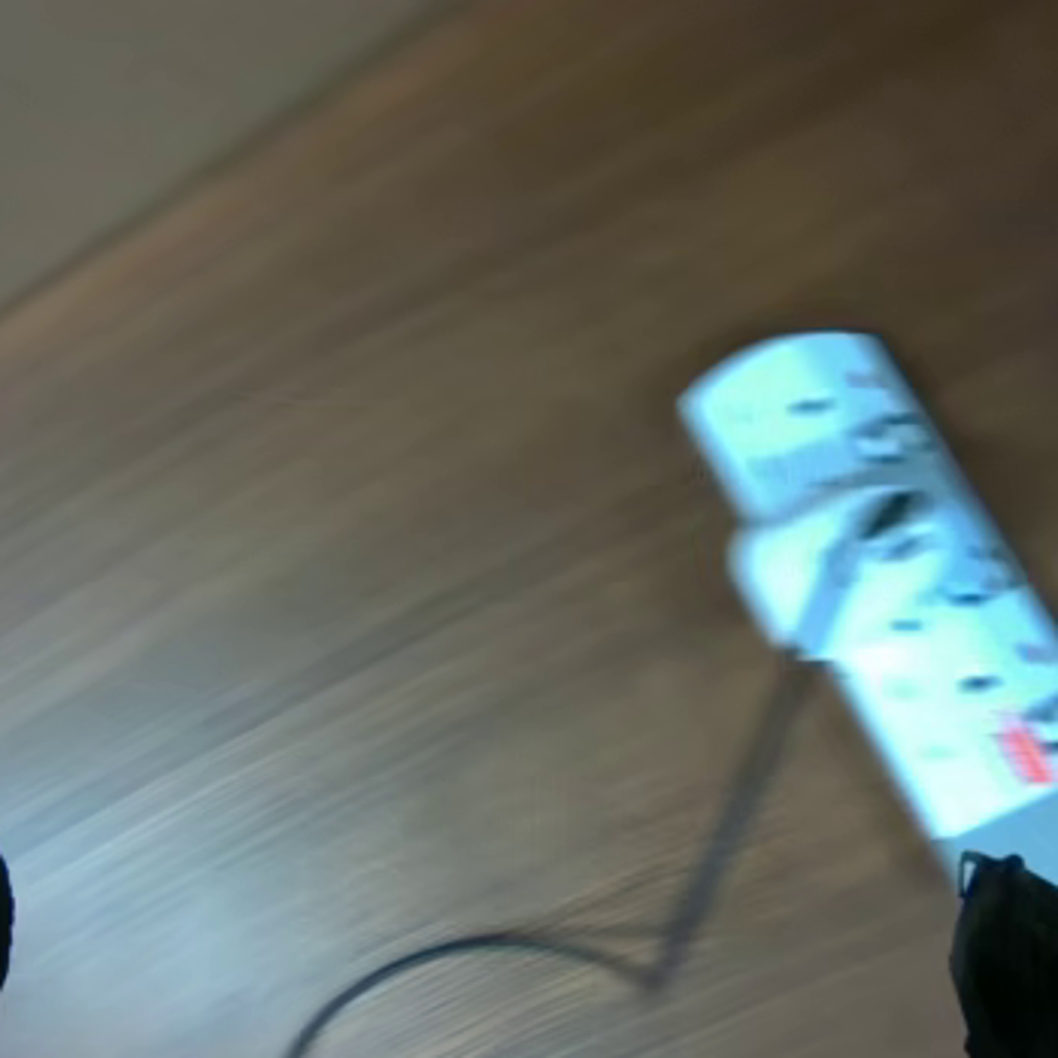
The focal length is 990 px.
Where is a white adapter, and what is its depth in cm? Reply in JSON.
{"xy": [941, 647], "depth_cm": 32.7}
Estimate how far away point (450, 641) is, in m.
0.392
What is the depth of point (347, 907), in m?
0.388
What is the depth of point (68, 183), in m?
0.411
